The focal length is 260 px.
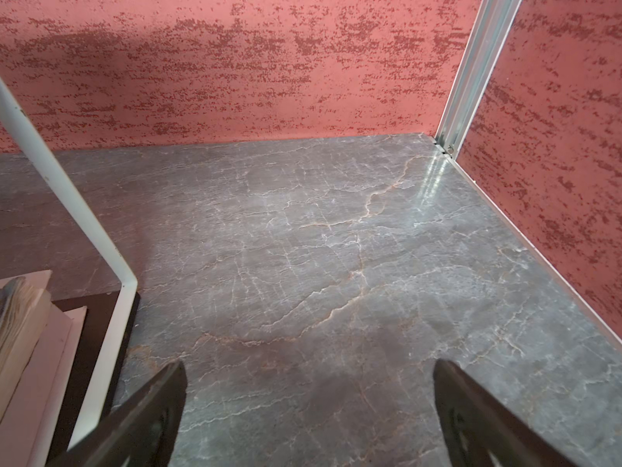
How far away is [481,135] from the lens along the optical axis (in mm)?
412

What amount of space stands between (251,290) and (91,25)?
0.372 metres

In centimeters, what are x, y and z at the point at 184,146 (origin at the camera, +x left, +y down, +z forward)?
(19.1, -12.3, 38.8)

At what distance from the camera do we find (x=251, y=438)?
0.158m

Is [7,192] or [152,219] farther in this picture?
[7,192]

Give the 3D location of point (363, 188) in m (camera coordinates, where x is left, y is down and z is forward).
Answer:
(-0.065, -0.052, 0.327)

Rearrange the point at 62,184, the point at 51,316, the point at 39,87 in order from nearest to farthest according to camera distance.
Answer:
the point at 62,184 → the point at 51,316 → the point at 39,87

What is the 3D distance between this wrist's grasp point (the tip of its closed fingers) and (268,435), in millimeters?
93

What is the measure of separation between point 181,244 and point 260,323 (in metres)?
0.117

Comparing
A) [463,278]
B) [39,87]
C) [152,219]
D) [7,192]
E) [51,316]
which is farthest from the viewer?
[39,87]

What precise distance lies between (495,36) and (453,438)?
0.455 metres

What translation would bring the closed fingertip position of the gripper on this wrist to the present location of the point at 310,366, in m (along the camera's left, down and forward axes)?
(0.000, 0.038, 0.090)

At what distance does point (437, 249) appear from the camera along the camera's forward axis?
0.263m

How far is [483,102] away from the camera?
1.311 ft

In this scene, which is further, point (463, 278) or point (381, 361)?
point (463, 278)

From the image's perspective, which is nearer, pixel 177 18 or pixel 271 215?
pixel 271 215

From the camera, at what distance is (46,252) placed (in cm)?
24.7

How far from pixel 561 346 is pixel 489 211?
144 mm

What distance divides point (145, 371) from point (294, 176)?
0.244m

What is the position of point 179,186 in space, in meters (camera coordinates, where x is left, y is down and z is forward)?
(0.164, -0.055, 0.322)

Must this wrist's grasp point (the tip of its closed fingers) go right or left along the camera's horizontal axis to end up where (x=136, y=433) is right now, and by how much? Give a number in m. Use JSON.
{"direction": "left", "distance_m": 0.045}

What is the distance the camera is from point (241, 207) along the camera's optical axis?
29.8 centimetres

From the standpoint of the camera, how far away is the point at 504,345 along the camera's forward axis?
200 millimetres

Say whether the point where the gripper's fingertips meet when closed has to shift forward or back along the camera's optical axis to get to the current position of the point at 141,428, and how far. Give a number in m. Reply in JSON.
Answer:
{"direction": "back", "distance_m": 0.025}

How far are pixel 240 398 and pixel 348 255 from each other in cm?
14.2

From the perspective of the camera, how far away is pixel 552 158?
30.7cm

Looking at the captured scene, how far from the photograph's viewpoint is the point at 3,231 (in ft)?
0.865
